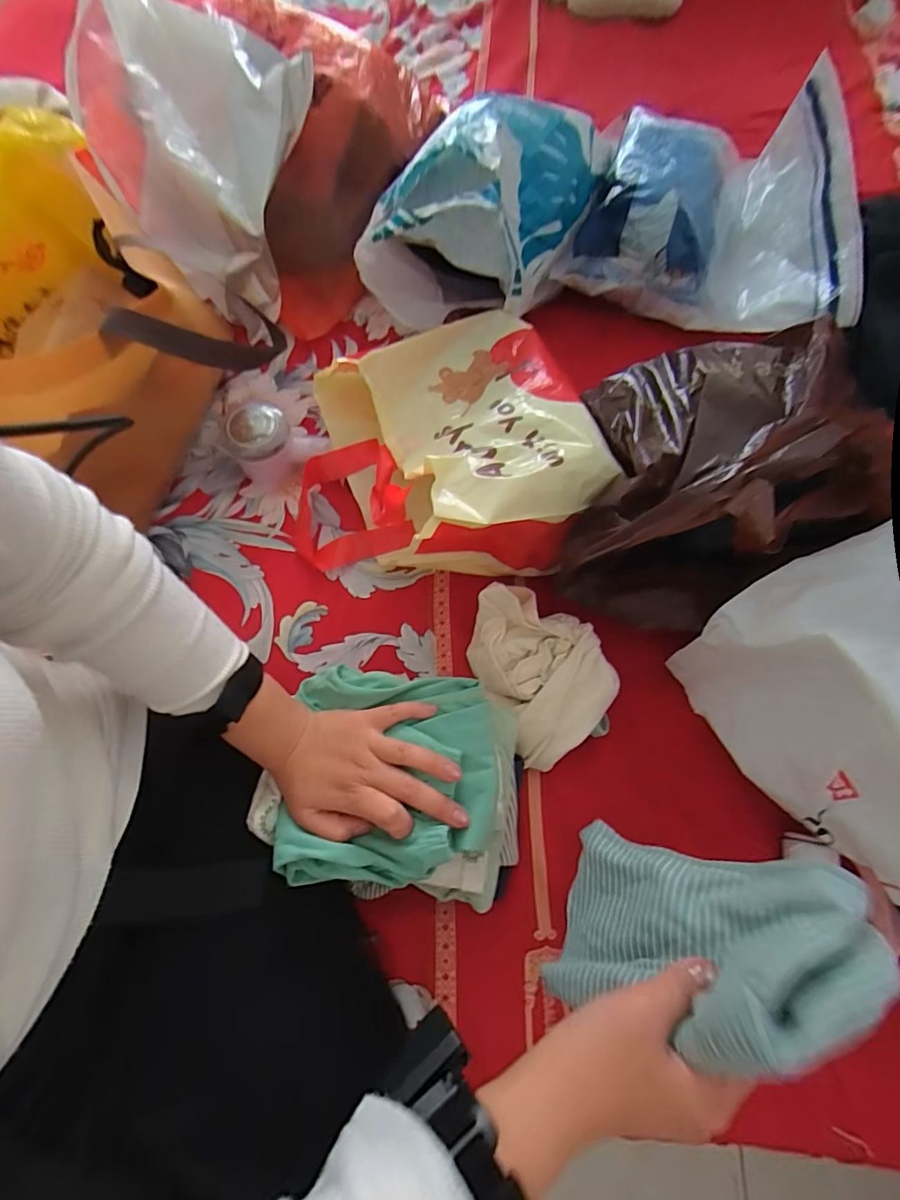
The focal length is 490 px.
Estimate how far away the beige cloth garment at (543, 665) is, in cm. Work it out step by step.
Edges: (493, 583), (582, 743)
True size ≈ 18.4 cm
Size in pixels = √((582 - 493)² + (743 - 583)²) = 183 px
Distance = focal length · true size / size in pixels = 490 · 18.4 / 183 = 49.3 cm
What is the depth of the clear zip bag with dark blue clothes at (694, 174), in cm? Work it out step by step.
Edges: (552, 270), (863, 268)
True size ≈ 38.8 cm
Size in pixels = √((863 - 552)² + (270 - 268)²) = 311 px
Distance = focal length · true size / size in pixels = 490 · 38.8 / 311 = 61.1 cm
